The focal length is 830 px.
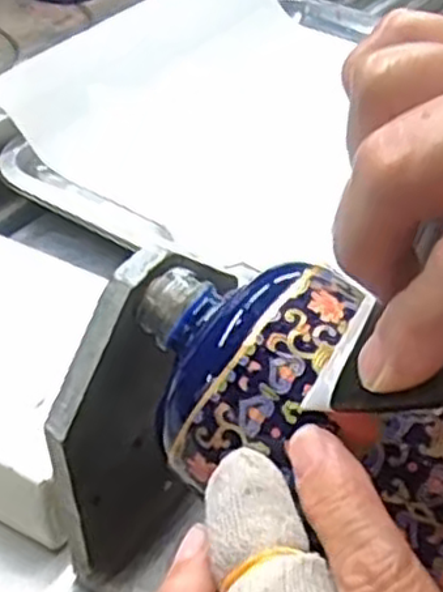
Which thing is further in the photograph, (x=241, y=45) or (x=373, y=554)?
(x=241, y=45)

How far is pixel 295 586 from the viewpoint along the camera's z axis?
0.624ft

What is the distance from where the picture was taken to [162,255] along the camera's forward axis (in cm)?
28.5

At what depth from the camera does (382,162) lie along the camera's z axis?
0.171m

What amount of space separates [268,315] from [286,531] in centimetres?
6.3

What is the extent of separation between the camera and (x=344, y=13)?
2.211ft

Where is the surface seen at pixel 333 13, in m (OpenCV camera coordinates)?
(0.095, -0.240, 0.679)

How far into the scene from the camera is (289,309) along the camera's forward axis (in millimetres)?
242

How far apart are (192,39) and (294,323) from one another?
0.413m

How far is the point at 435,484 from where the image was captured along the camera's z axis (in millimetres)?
224

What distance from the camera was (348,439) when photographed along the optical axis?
22.9 cm

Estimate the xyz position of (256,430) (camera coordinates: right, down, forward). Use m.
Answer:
(0.010, 0.037, 0.235)

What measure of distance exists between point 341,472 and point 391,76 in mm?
99

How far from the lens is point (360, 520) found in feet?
0.662

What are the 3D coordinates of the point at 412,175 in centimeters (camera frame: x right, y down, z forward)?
(4.0, -2.5, 17.0)

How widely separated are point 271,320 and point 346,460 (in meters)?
0.047

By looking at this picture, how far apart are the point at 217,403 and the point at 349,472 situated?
4.5 centimetres

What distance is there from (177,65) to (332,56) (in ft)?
0.478

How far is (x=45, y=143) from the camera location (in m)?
0.528
